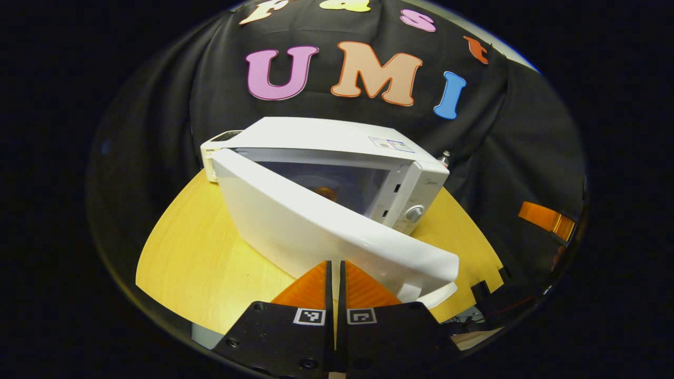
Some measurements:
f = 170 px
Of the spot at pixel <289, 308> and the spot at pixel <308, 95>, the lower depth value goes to the spot at pixel <289, 308>.
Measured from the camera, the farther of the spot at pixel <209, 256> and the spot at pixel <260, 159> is the spot at pixel <209, 256>.
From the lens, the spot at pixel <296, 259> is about 212 millimetres away.
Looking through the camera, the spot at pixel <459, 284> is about 288 millimetres away.
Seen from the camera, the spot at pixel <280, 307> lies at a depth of 67 millimetres.
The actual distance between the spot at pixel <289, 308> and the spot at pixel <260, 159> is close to 234 millimetres.
